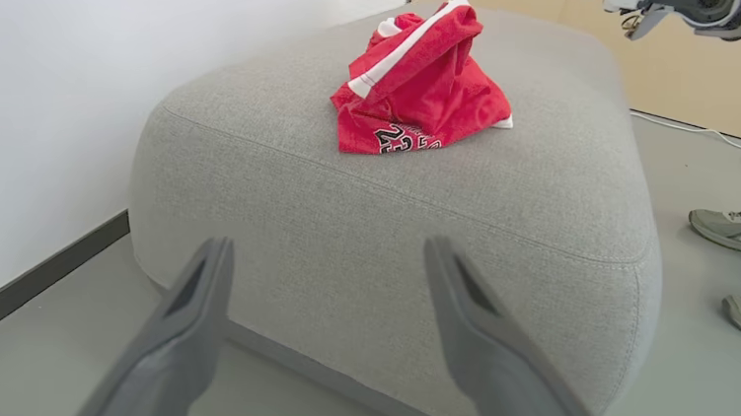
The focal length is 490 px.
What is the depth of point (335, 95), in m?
0.49
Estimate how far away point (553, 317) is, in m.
0.39
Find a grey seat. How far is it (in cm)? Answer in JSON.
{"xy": [398, 226], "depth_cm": 42.3}
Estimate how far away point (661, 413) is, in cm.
66.8
